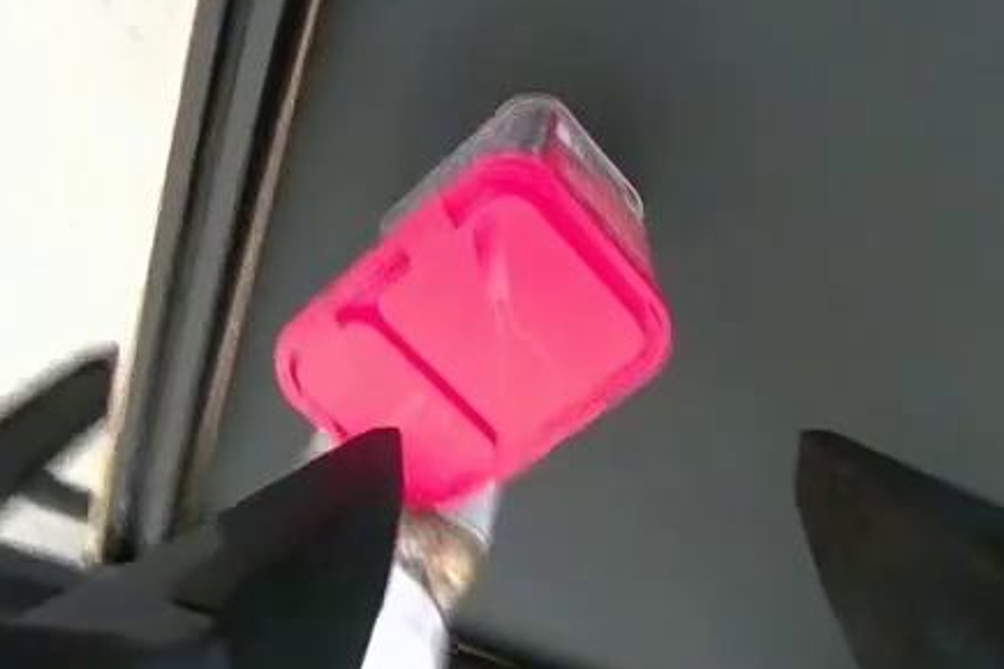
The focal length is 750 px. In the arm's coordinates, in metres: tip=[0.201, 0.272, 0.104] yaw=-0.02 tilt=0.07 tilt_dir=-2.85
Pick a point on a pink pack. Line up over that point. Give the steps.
Pink pack: at (475, 332)
Where the gripper would land: (605, 393)
Error right in the image ≈ -0.022 m
Error up in the image ≈ 0.012 m
Image right, in the arm's axes = (cos(yaw), sin(yaw)) = (cos(-0.02), sin(-0.02)) = (1.000, -0.020)
Image up, in the arm's axes = (-sin(yaw), cos(yaw)) = (0.020, 1.000)
Move = error right * image right + error up * image up = -0.022 * (1.000, -0.020) + 0.012 * (0.020, 1.000) = (-0.022, 0.012) m
Goal = tip + move = (0.201, 0.272) + (-0.022, 0.012) = (0.179, 0.284) m
Distance to move = sqrt((-0.022)^2 + 0.012^2) = 0.025 m
Already lined up (within 0.02 m)? 0.025 >= 0.02, so no
